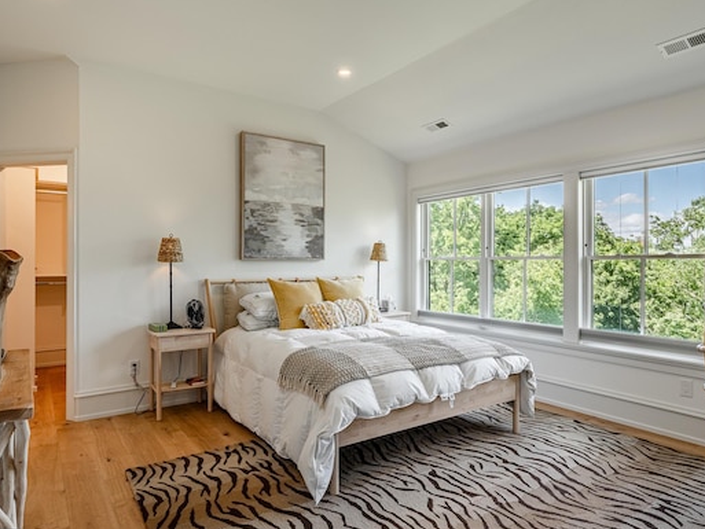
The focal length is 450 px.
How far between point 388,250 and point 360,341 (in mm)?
2295

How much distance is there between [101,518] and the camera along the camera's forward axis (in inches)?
86.1

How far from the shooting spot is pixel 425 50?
3.32 metres

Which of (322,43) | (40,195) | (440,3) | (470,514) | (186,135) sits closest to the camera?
(470,514)

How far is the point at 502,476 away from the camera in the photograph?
257 cm

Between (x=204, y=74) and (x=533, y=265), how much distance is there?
3.40 metres

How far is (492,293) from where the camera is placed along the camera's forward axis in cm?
464

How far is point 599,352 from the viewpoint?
3.56 metres

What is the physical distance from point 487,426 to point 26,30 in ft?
14.0

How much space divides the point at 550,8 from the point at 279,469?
3.28 m

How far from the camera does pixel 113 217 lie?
3658mm

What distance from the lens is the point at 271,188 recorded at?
14.3 ft

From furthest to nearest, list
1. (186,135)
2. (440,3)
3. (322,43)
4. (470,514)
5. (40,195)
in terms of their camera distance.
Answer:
(40,195) > (186,135) > (322,43) > (440,3) > (470,514)

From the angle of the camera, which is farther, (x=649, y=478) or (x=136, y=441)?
(x=136, y=441)

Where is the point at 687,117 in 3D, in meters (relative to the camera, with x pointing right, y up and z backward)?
(2.39, 1.05, -3.15)

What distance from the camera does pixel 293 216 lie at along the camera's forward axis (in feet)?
14.7

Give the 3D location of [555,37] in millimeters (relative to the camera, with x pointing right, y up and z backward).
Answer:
(1368, 1523, -2994)

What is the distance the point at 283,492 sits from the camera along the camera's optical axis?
243 centimetres

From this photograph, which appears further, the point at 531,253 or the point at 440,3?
the point at 531,253

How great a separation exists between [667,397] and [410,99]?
3.19 meters

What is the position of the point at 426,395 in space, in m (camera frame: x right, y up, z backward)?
(0.44, -0.77, -2.64)

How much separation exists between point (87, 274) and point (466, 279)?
11.8ft
